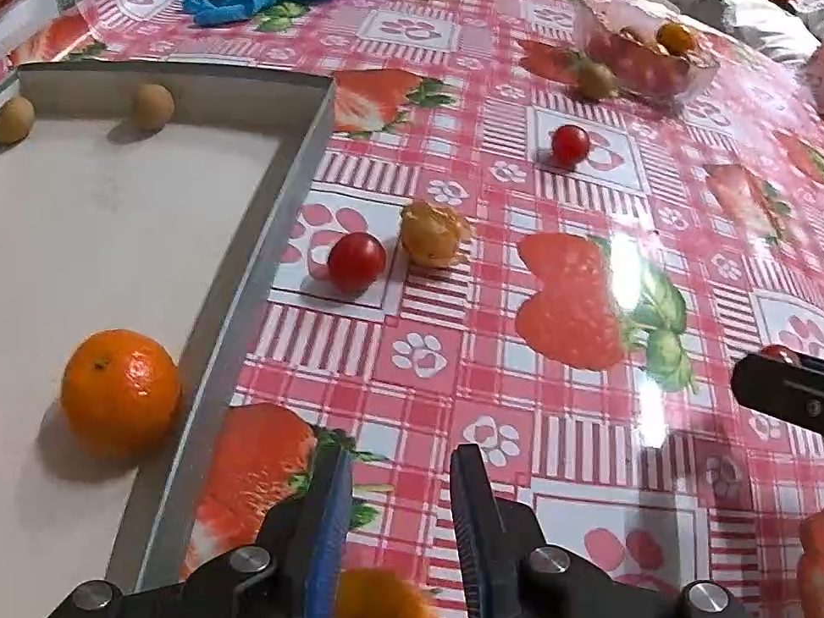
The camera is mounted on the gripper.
Query: Should the photographer's focus distance for the brown fruit at column 597, row 80 be set farther or nearer compared with that for the husked berry?
Result: farther
Query: Suppose the husked berry and the brown fruit at column 597, row 80 swapped positions. From the camera's view, which side of the brown fruit at column 597, row 80 would the husked berry sit on, right or left?
Result: right
Query: To crop away whatever lies beyond the husked berry, on the side opposite the brown fruit at column 597, row 80, which edge of the image would you trim, left or right?
Result: left
Query: If a sonar at the camera pinged, whose echo would come back first, the husked berry or the brown fruit at column 597, row 80?
Result: the husked berry
